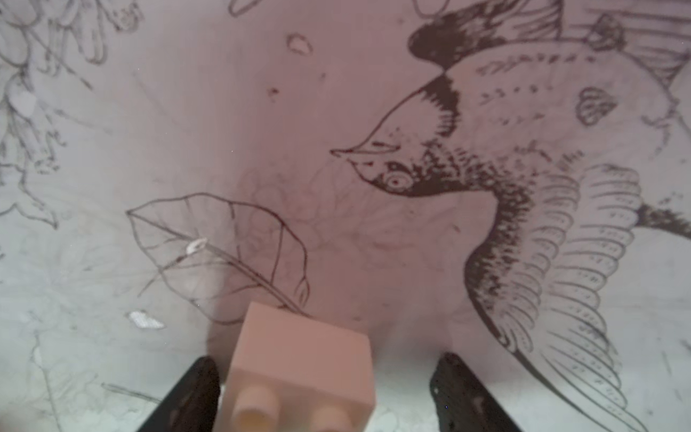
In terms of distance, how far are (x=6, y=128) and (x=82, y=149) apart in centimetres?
1.7

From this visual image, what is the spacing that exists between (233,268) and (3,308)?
63 millimetres

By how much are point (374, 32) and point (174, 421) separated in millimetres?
83

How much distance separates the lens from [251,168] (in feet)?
0.257

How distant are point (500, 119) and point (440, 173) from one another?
1.6 cm

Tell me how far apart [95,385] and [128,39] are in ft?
0.292

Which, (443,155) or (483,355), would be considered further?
(483,355)

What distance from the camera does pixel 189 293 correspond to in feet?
0.299

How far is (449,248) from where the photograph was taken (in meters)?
0.088

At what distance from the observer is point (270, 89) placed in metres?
0.071

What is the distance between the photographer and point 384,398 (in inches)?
4.18

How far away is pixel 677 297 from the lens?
9.5 cm

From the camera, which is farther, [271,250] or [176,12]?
[271,250]

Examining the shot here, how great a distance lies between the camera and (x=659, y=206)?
0.278 feet

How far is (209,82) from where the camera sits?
0.231 feet

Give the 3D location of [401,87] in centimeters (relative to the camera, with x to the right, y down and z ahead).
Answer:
(1.1, -2.5, 7.2)

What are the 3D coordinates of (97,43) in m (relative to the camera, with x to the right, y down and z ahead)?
(-0.050, -0.032, 0.066)

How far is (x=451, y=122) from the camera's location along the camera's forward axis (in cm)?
7.5

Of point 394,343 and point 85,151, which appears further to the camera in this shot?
point 394,343

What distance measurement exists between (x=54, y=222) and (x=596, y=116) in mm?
123

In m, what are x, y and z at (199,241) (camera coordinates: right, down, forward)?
(-0.035, 0.005, 0.085)
